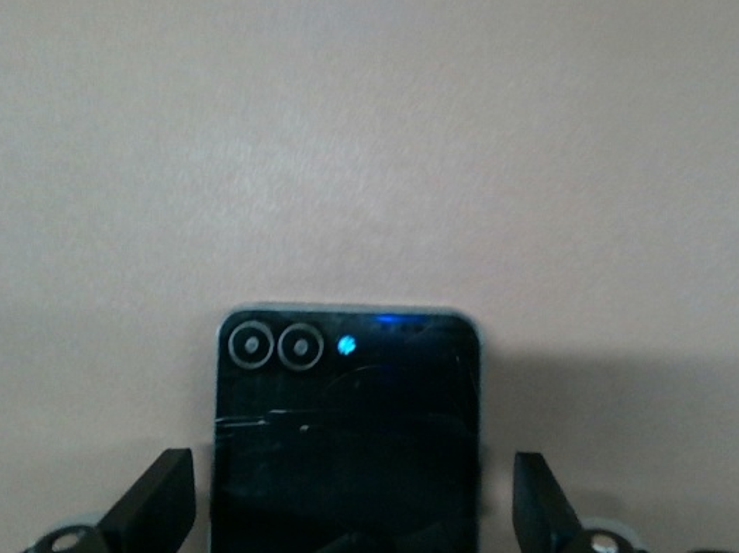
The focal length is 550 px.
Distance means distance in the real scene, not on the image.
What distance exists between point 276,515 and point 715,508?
0.416 ft

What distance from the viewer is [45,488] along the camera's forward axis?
0.556 feet

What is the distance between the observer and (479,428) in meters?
0.152

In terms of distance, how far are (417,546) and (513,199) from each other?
103 mm

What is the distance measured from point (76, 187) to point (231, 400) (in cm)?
8.3

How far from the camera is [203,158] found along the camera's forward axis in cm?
16.9

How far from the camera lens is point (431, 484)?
15.1 cm

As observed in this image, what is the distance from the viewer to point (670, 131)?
0.158m

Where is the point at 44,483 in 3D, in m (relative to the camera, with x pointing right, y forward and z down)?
(-0.098, 0.169, 0.063)

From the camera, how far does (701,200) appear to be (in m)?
0.156

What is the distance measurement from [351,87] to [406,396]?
0.093 m

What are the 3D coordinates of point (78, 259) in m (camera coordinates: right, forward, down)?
(-0.090, 0.171, -0.005)

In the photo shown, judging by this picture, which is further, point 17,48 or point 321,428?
point 17,48

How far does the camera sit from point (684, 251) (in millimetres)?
156

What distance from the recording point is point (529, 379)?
0.159 metres

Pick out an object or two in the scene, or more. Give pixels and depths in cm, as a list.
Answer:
- small squarish black phone (345, 456): 15.2 cm
